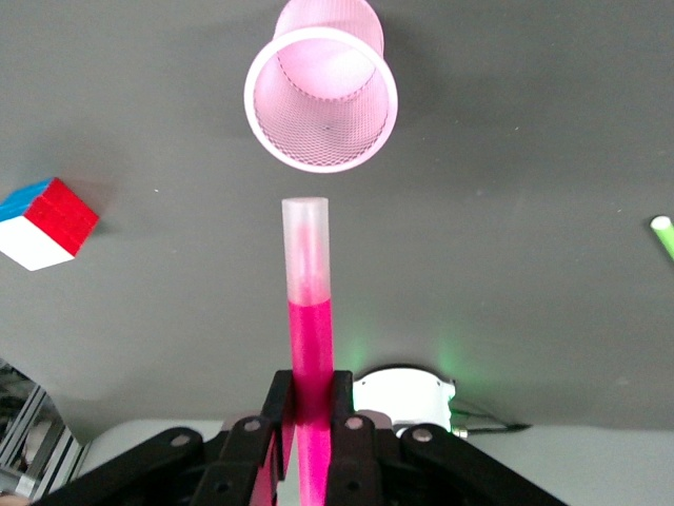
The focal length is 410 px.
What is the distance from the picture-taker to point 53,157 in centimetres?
38.5

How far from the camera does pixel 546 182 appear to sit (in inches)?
15.35

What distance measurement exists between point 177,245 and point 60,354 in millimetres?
385

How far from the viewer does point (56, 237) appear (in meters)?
0.388

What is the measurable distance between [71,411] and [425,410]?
2.433 feet

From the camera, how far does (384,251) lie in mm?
467

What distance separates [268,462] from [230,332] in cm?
51.9

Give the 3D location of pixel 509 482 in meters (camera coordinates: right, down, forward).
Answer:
(0.038, 0.051, 0.092)

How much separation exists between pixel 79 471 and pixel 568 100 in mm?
1158

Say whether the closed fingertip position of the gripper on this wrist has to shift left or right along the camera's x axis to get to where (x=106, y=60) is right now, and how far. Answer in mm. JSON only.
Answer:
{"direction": "left", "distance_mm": 173}

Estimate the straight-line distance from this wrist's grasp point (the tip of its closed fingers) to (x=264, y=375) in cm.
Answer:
56.7

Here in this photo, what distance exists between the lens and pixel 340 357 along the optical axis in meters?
0.647

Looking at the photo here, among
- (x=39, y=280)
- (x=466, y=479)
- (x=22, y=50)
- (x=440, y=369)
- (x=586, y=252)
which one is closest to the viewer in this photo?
(x=466, y=479)

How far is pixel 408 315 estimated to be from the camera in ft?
1.829

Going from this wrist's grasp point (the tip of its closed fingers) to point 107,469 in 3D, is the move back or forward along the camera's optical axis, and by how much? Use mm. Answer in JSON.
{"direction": "back", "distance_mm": 66}

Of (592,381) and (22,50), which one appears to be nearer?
(22,50)

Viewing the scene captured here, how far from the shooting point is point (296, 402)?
15.0 cm

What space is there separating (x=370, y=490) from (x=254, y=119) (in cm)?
21.7

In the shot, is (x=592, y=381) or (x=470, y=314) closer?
(x=470, y=314)

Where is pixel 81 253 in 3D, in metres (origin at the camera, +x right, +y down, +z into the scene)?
(-0.309, -0.005, 0.484)

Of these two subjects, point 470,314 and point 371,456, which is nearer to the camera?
point 371,456

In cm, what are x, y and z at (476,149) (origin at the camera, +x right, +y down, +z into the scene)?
(12.3, -9.8, 36.6)

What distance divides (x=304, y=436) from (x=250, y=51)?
0.918 ft

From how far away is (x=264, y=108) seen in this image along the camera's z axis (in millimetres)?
262

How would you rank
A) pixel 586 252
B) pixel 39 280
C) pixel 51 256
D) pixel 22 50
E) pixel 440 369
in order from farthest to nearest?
pixel 440 369, pixel 39 280, pixel 586 252, pixel 51 256, pixel 22 50

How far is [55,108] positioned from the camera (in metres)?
0.348

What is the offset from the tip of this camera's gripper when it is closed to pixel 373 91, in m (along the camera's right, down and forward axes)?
(0.034, -0.181, 0.126)
